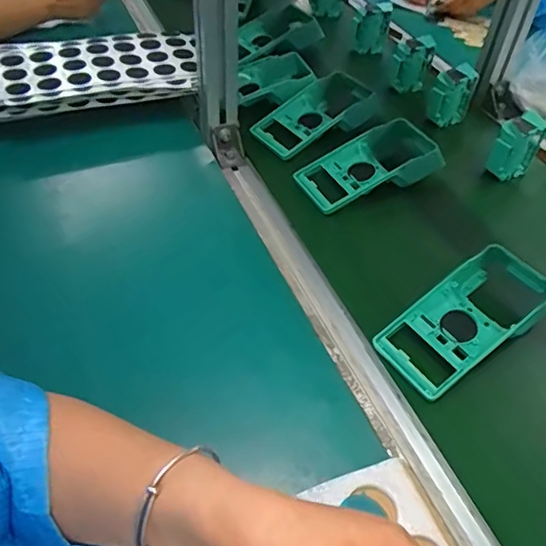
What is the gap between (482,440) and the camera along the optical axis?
49.1cm

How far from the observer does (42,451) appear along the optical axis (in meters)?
0.31

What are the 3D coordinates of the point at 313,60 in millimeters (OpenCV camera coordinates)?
(79, -410, 1026)

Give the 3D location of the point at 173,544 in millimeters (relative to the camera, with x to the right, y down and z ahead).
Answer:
(-50, 137, 265)

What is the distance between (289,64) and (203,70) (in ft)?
0.60

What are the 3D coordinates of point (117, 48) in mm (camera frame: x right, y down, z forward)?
(-239, -346, 825)

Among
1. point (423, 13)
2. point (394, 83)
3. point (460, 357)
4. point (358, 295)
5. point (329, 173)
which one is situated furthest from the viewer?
point (423, 13)

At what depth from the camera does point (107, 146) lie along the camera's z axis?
771mm

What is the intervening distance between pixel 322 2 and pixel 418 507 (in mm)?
1041

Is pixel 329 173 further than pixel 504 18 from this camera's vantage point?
No

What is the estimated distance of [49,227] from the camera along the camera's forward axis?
79.3cm

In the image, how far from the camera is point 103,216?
2.642ft

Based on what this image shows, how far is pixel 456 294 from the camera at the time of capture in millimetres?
538

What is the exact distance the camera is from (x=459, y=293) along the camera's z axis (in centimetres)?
54.0

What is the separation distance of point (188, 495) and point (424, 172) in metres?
0.55

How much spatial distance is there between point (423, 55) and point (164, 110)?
43.2cm

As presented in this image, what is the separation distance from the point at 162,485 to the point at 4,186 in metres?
0.60

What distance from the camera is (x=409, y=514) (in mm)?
364

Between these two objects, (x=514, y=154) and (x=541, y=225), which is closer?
(x=514, y=154)

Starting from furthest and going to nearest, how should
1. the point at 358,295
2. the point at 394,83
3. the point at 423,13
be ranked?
the point at 423,13
the point at 394,83
the point at 358,295

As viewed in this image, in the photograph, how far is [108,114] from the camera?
77.9 cm

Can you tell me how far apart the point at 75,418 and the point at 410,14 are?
1111 millimetres

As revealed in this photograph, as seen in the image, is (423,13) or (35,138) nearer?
(35,138)
